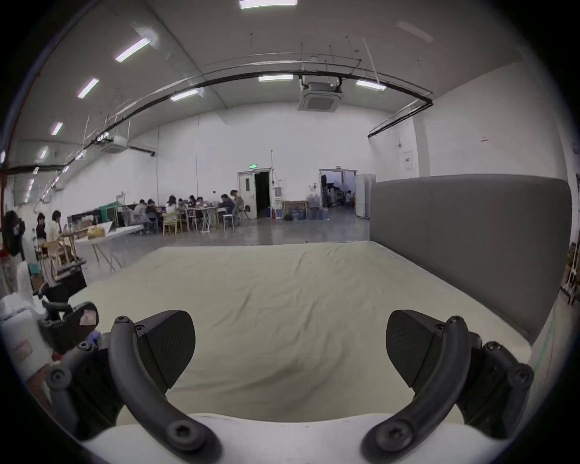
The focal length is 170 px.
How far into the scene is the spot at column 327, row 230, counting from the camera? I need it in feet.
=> 16.2
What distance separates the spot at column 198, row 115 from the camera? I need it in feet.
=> 20.9
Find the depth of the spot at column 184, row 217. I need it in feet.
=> 17.5
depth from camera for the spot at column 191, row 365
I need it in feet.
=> 1.0
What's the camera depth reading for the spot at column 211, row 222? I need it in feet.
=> 18.1
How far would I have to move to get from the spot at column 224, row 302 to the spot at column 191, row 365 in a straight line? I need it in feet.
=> 1.0
